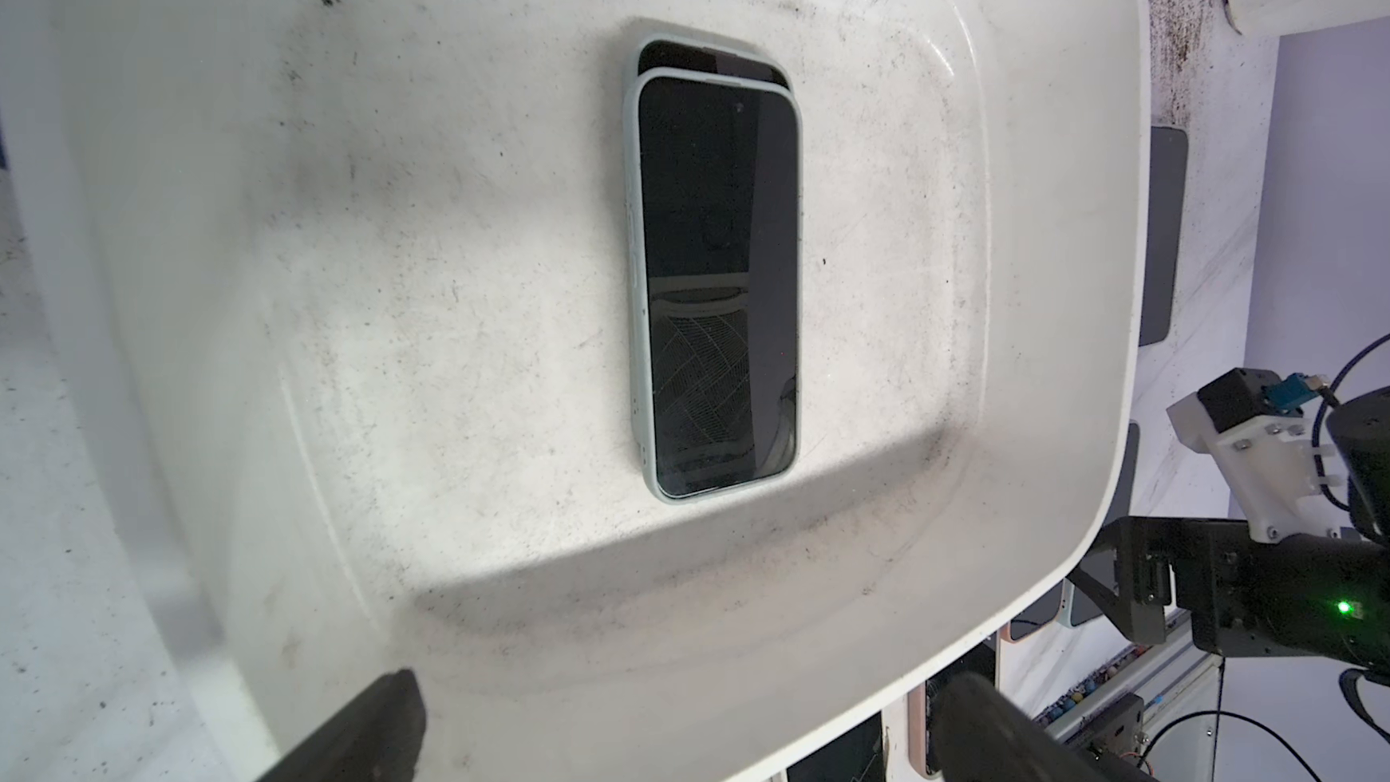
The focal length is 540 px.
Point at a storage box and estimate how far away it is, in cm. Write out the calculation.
Location: (346, 345)
Opposite edges: (77, 408), (1129, 408)
Span in the image = 1129 − 77 = 1052 px
True span ≈ 36.9 cm
Distance = focal length × true span ÷ span in the image = 540 × 36.9 ÷ 1052 = 18.9 cm
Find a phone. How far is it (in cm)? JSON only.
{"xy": [717, 285], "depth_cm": 21.7}
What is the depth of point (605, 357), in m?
0.21
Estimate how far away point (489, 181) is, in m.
0.19
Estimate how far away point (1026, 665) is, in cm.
40.5
